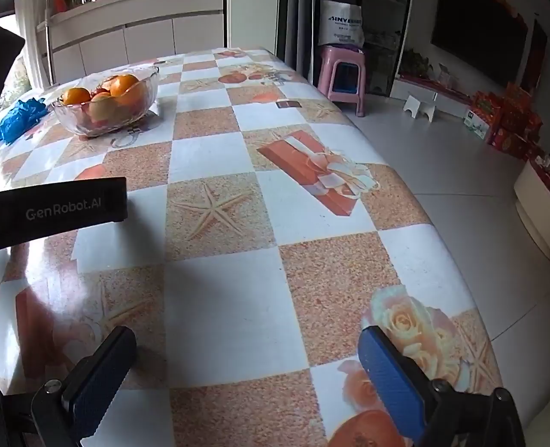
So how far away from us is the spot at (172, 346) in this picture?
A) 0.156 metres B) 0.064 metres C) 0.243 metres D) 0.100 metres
D)

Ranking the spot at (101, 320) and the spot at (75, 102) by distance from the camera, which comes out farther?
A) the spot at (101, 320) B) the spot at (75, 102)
B)

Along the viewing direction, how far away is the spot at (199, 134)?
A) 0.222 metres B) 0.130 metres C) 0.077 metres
A)

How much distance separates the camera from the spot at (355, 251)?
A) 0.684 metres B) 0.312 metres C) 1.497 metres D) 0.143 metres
D)

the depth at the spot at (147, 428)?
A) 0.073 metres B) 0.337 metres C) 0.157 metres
A)

